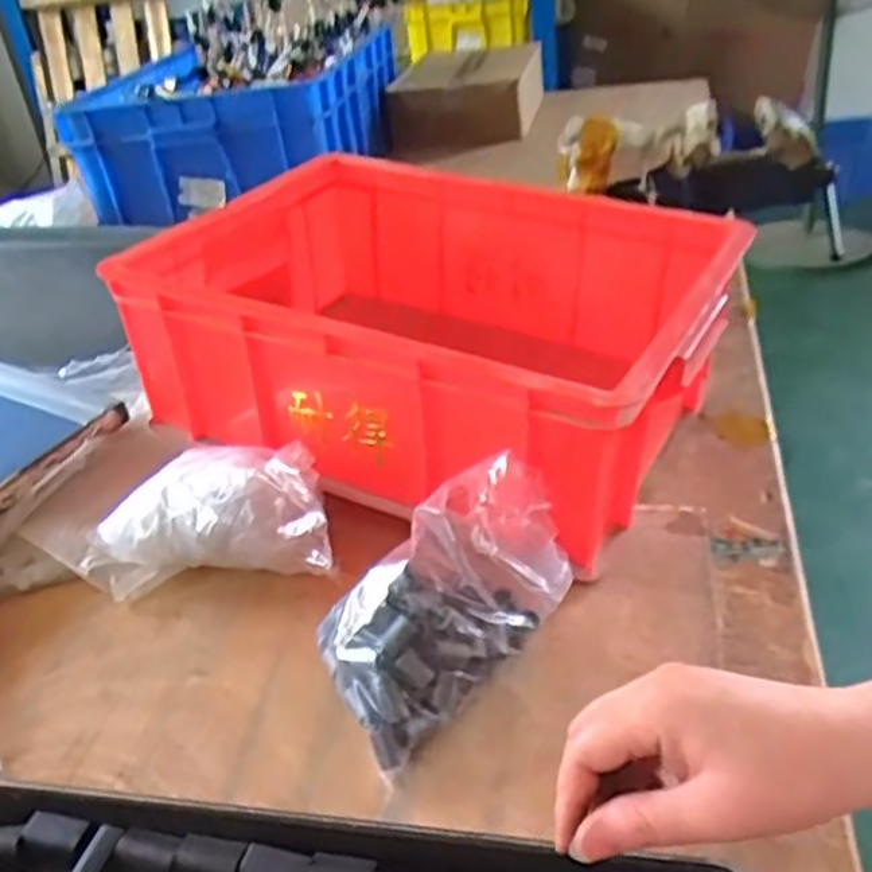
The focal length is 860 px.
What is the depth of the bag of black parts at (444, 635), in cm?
47.2
